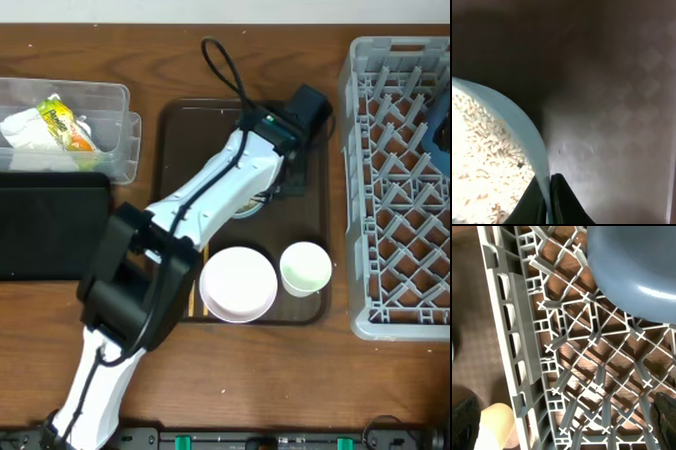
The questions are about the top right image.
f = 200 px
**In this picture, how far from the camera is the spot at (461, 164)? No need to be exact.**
about 12 cm

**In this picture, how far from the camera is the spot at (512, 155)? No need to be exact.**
about 11 cm

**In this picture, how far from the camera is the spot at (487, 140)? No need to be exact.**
about 11 cm

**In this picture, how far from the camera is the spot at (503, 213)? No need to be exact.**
about 12 cm

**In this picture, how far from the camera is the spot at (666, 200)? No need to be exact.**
about 15 cm

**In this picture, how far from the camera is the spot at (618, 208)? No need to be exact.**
about 15 cm

